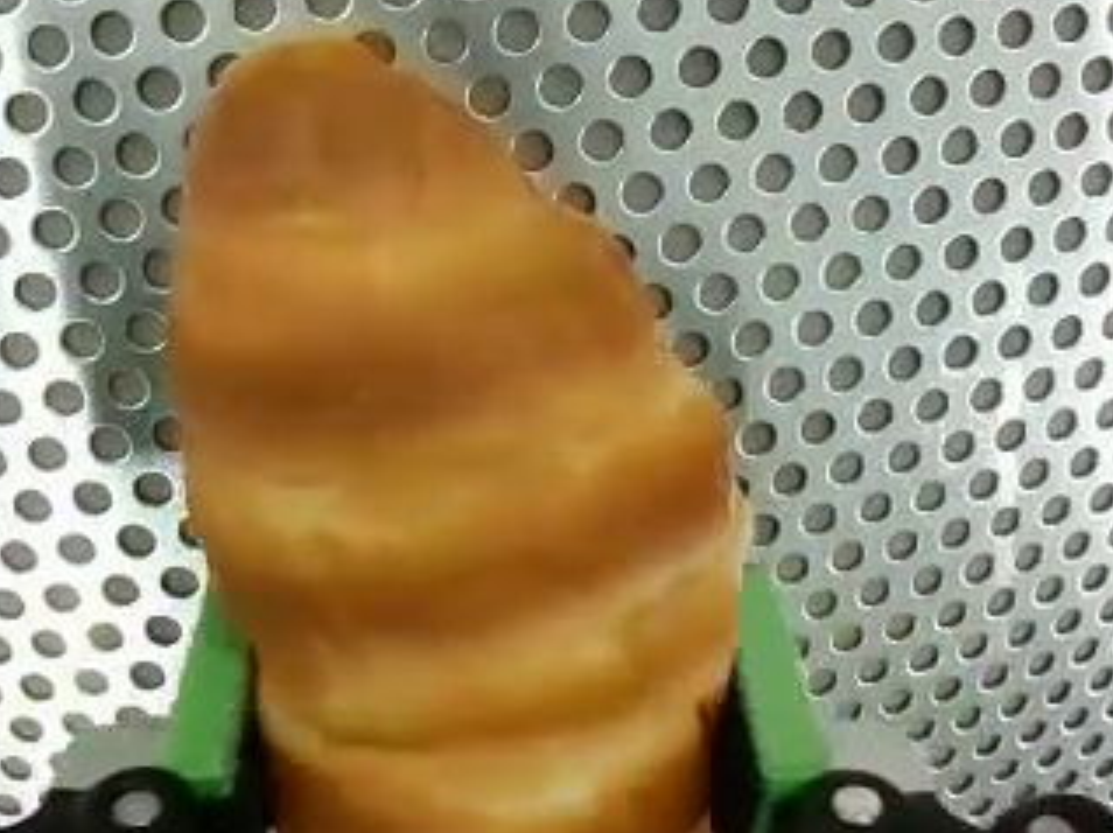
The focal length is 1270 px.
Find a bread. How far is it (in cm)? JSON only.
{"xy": [467, 516], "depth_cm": 11.3}
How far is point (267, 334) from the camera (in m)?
0.115
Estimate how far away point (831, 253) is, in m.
0.151
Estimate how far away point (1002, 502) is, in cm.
16.6
